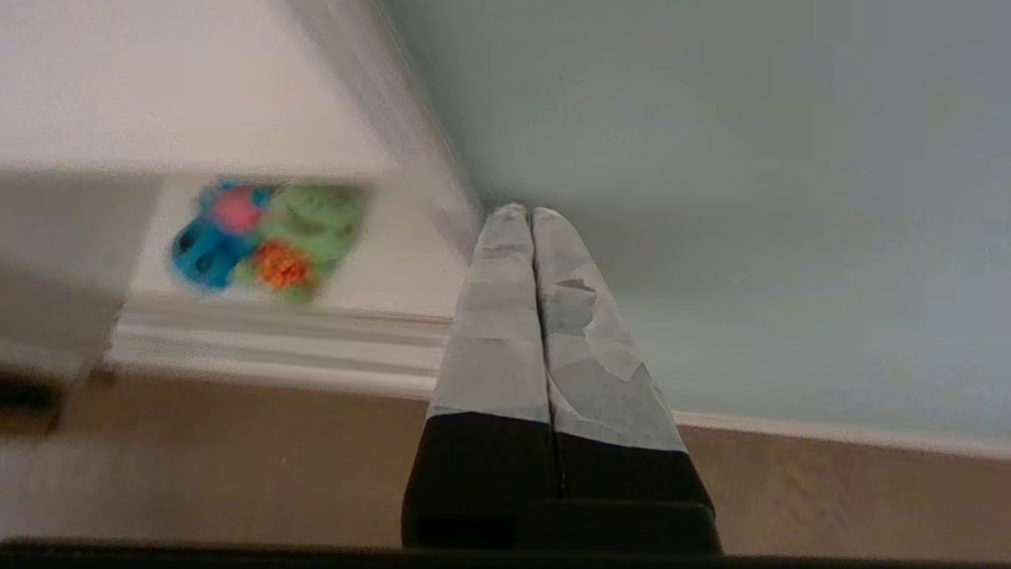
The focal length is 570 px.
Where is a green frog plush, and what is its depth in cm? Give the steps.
Location: (313, 214)
Edge pixels: (262, 216), (345, 255)
Span in pixels = √((345 - 262)² + (255 - 216)²) = 92 px
True span ≈ 14.1 cm
Distance from the camera = focal length × true span / span in pixels = 570 × 14.1 / 92 = 87.4 cm
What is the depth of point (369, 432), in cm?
88.0
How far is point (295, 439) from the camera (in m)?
0.89
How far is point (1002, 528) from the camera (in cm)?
71.8
